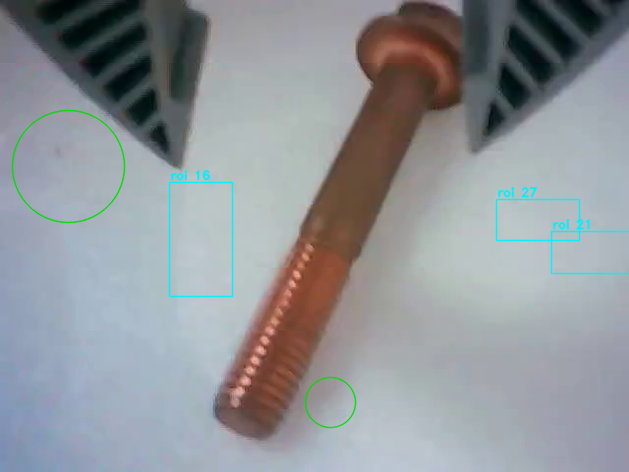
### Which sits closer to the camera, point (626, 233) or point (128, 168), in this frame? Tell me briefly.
Pretty sure it's point (128, 168).

